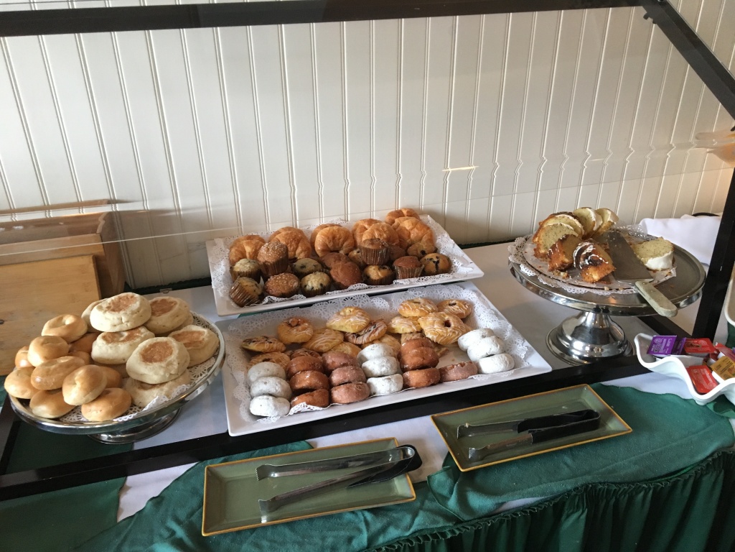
Query: Please give distance of the serving knife at (637, 274) from the metal serving tongs at (343, 481). Tell me briefly.
Result: Roughly 57.0 cm.
Query: Give me a length estimate for the metal serving tongs at (343, 481). Tell me briefly.
Result: It comes to about 22.0 cm.
